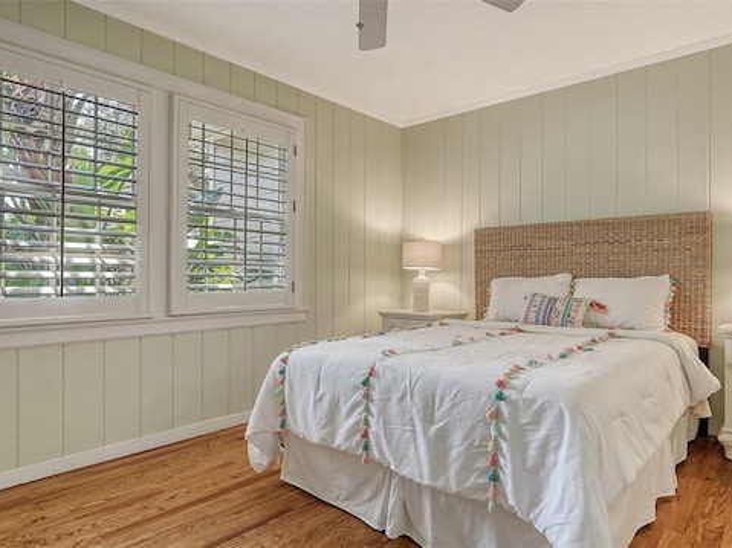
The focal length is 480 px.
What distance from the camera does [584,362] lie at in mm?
1819

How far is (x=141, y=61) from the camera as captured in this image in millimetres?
3007

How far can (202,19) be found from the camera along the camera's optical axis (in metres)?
2.94

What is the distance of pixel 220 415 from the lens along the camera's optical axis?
342cm

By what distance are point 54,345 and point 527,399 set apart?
2.47m

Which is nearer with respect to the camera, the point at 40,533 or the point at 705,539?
the point at 705,539

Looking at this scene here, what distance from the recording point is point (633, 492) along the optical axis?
5.54 ft

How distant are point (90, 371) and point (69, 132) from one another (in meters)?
1.30

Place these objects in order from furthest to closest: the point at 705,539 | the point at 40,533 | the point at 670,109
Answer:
the point at 670,109 > the point at 40,533 > the point at 705,539

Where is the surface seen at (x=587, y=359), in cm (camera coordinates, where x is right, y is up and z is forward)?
(92, -35, 189)

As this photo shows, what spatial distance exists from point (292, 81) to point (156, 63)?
1019 mm

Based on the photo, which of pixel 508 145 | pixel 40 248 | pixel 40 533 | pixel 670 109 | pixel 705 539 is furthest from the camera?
pixel 508 145

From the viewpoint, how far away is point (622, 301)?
2.90 m

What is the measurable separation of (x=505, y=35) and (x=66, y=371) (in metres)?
3.22

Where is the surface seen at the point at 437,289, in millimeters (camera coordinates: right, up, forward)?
(689, -145, 4449)

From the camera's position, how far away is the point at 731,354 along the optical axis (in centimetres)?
247

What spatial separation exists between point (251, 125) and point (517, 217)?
2.19 metres

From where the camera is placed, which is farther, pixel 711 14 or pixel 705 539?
pixel 711 14

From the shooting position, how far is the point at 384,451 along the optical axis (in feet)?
6.00

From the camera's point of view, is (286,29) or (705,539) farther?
(286,29)

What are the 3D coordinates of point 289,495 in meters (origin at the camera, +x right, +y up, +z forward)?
(-0.35, -1.05, 2.30)

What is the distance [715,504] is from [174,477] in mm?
2616

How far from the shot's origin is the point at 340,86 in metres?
3.89
